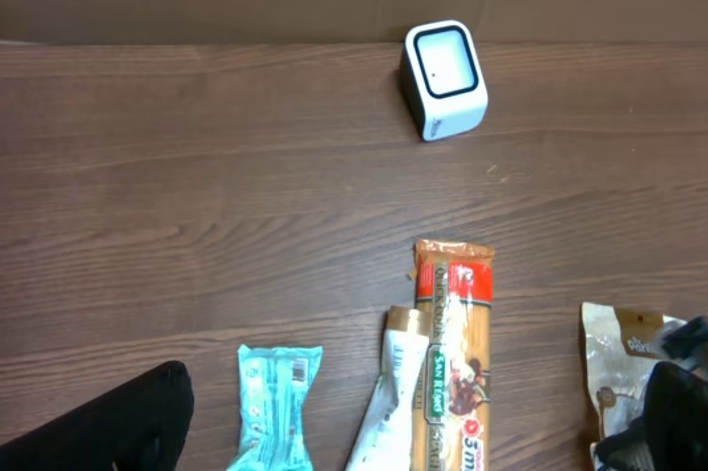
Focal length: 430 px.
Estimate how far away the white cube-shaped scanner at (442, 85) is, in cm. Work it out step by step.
Actual size ~ 13.8 cm
Edges: (425, 24), (456, 132)
Apparent size = sqrt((456 - 425)**2 + (132 - 24)**2) = 112 px
Depth = focal length * actual size / apparent size = 430 * 13.8 / 112 = 53.0 cm
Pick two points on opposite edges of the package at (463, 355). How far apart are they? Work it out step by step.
Actual size ~ 7.2 cm
Edges: (427, 355), (489, 356)
Apparent size = sqrt((489 - 427)**2 + (356 - 355)**2) = 62 px
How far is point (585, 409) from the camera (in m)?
0.51
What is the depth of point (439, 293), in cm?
49.0
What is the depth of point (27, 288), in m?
0.45
